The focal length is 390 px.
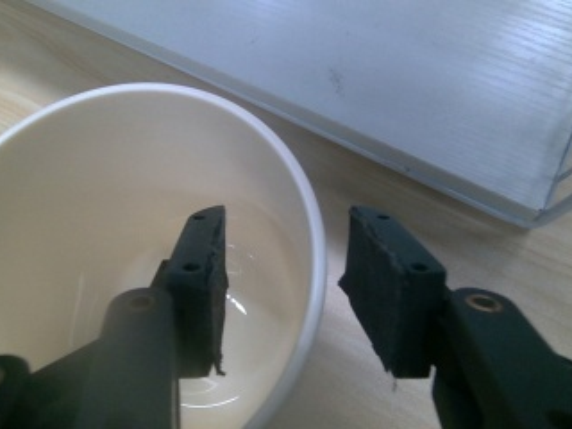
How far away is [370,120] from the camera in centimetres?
17.0

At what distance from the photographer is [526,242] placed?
16.6cm

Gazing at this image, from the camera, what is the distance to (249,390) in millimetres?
142

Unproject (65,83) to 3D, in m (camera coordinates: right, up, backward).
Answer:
(-0.121, 0.072, -0.202)

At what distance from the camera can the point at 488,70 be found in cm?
18.0

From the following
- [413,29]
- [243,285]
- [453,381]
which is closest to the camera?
[453,381]

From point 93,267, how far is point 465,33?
0.634 feet

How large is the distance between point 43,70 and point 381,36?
0.18 m

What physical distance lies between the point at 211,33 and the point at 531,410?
195mm

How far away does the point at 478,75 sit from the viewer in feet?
0.59

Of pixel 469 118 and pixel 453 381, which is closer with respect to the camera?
pixel 453 381

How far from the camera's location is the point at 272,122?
0.19 metres

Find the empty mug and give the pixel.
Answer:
(54, 222)

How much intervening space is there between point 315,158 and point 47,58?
165 mm

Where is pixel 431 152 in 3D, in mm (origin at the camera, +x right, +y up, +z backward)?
(59, 25, -164)

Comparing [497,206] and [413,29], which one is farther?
[413,29]

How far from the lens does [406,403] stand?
0.468 ft

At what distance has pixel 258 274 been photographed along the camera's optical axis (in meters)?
0.16
